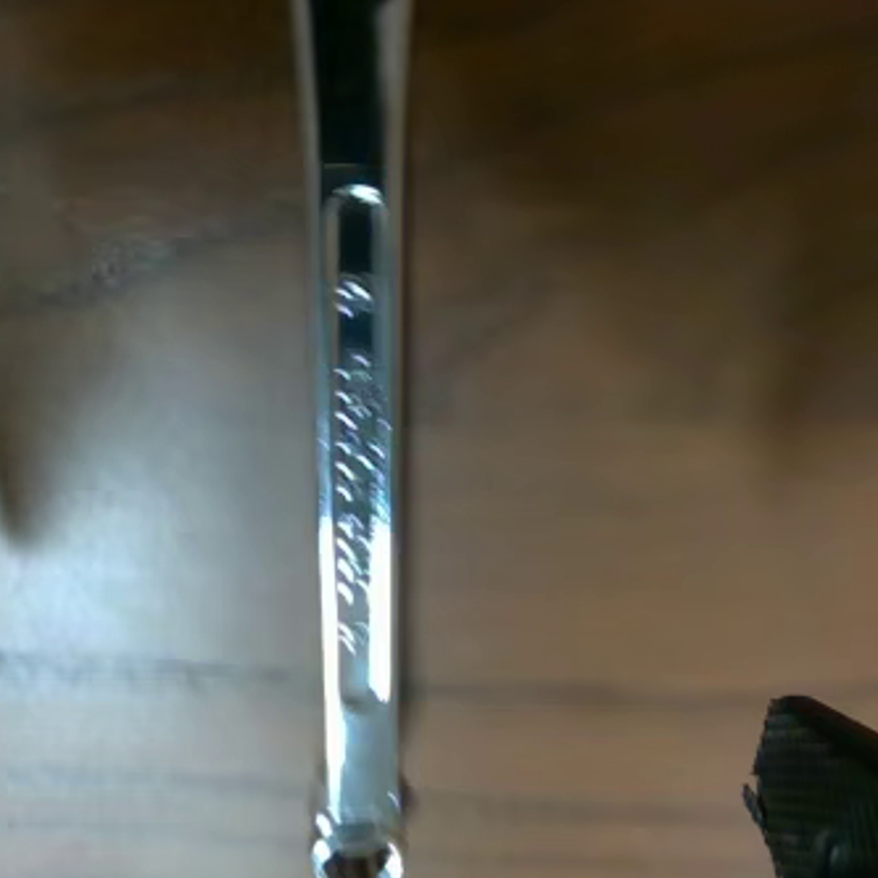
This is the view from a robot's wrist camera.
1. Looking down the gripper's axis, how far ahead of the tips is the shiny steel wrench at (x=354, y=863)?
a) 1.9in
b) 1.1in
b
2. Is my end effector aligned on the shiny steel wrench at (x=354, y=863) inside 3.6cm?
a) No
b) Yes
a
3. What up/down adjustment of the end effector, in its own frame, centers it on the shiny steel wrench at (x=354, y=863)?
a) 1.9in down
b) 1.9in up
a
